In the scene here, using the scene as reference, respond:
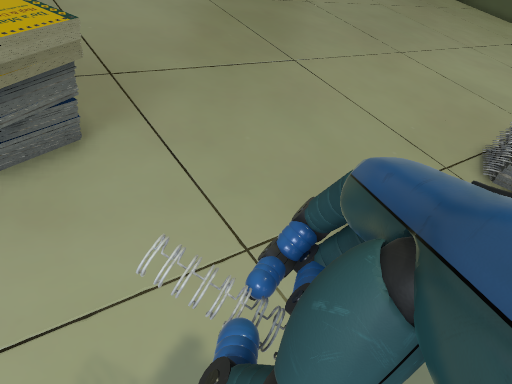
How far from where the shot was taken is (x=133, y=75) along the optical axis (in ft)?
2.01

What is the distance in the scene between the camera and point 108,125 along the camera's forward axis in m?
0.50

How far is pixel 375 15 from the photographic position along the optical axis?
1.31 metres

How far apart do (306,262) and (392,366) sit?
0.280ft

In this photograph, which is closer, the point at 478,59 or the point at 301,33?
the point at 301,33

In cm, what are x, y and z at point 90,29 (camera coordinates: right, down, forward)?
(-31.6, -31.0, 71.2)

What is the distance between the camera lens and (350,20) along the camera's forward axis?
1186mm

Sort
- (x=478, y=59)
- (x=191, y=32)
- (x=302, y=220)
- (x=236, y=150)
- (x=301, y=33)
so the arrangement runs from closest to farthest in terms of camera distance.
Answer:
1. (x=302, y=220)
2. (x=236, y=150)
3. (x=191, y=32)
4. (x=301, y=33)
5. (x=478, y=59)

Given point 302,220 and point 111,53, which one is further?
point 111,53

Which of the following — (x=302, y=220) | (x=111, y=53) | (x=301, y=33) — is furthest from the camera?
(x=301, y=33)

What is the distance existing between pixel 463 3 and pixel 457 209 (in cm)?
236.6

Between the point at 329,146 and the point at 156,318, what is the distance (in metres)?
0.38

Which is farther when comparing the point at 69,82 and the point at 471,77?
the point at 471,77

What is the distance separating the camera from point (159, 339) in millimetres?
299

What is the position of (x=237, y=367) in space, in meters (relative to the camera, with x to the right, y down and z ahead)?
(-0.006, 0.056, 0.120)

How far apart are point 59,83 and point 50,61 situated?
31mm

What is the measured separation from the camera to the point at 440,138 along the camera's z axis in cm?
68.4

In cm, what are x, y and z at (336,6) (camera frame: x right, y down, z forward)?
(27.8, -64.0, 128.8)

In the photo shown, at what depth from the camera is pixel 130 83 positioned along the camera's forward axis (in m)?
0.59

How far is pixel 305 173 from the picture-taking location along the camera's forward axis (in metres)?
0.51

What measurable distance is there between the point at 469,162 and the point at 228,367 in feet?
2.12

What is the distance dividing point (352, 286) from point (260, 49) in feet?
2.68

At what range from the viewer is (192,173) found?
460 millimetres
